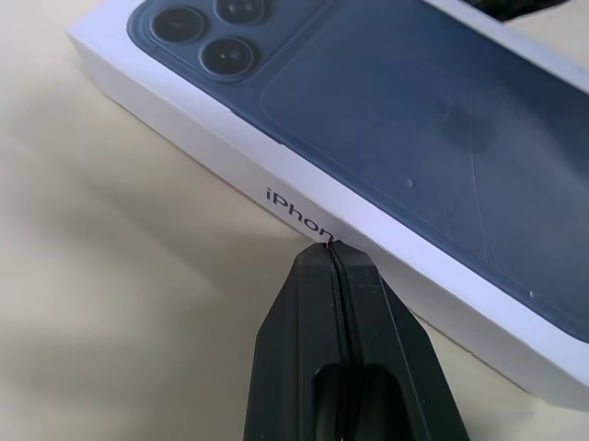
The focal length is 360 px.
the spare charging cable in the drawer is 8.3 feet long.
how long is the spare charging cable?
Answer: it's 8.3 feet long.
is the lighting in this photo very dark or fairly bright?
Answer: it's fairly bright, with some soft shadows on the surface.
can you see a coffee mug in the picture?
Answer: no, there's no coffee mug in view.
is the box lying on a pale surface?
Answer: yes, it's lying on a pale, cream-coloured surface.
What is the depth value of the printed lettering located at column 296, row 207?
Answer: Roughly 91 millimetres from the viewpoint.
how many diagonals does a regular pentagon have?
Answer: a regular pentagon has five diagonals.
